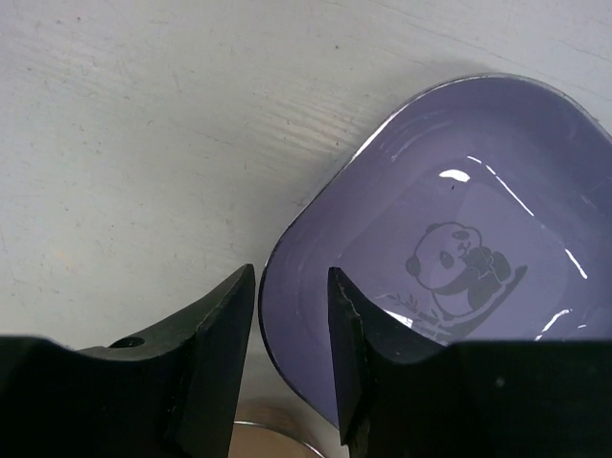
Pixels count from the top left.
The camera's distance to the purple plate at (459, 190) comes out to 16.3 centimetres.
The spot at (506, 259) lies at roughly 16.8 centimetres from the camera.
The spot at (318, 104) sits 16.1 centimetres from the camera.
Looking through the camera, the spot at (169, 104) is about 16.2 centimetres away.
